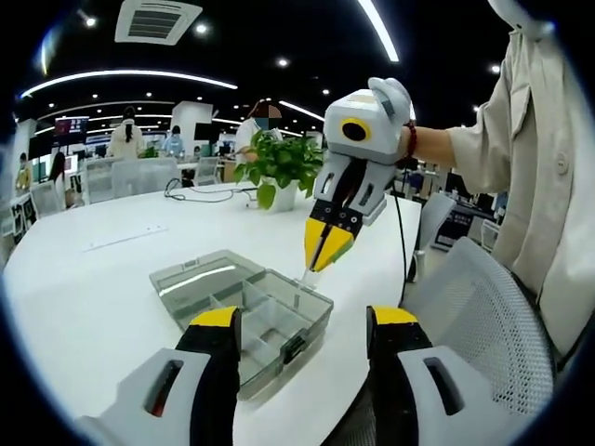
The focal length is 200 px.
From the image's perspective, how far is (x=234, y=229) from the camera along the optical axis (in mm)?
535

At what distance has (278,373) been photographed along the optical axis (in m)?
0.16

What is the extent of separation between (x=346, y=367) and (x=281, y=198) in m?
0.62

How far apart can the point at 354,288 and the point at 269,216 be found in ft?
1.42

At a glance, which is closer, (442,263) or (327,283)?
(442,263)

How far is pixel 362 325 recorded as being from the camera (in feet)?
0.81

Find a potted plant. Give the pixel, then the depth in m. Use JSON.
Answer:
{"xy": [280, 167], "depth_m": 0.680}

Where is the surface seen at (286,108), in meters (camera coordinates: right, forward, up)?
(-0.465, 5.123, 3.396)

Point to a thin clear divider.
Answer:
[308, 279]

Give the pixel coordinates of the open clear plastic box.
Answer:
[280,321]

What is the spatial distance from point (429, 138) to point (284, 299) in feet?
1.03

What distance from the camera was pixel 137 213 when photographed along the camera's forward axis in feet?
1.76

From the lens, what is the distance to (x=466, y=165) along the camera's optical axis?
208 millimetres

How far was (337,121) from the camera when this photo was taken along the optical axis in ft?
0.52

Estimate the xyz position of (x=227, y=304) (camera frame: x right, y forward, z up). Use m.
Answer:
(-0.100, 0.231, -0.109)

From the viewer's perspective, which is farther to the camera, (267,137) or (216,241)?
(267,137)

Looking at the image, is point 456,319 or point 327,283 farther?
point 327,283

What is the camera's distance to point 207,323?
0.08 meters

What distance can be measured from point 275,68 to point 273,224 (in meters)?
4.25

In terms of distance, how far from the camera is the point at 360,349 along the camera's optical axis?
20.4 cm
